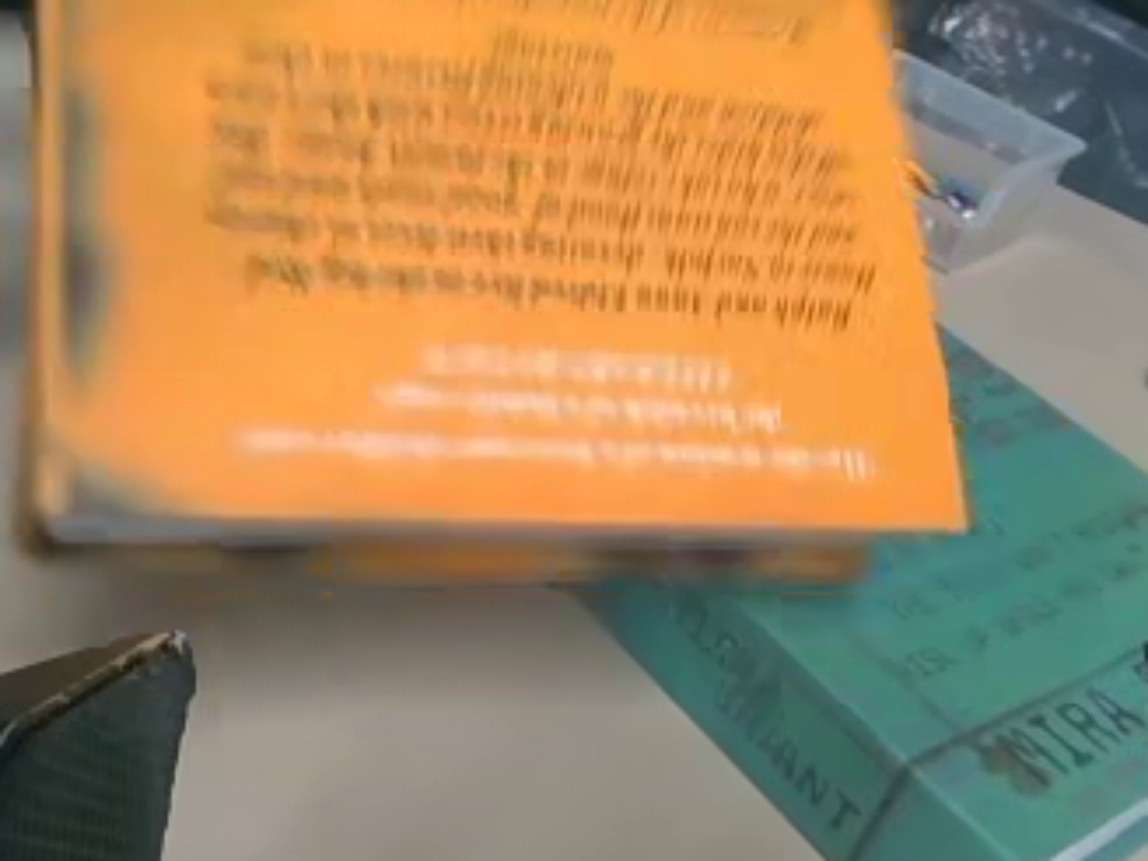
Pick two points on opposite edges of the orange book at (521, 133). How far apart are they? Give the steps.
Actual size ≈ 15.3 cm
Opposite edges: (40, 133), (901, 133)
Apparent size = 901 - 40 = 861 px
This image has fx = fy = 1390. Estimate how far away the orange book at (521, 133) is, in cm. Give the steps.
Distance = focal length * actual size / apparent size = 1390 * 15.3 / 861 = 24.7 cm
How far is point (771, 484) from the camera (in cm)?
23.8
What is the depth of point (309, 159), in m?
0.219
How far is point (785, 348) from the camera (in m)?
0.243
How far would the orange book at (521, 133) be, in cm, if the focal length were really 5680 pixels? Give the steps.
Distance = focal length * actual size / apparent size = 5680 * 15.3 / 861 = 100.9 cm
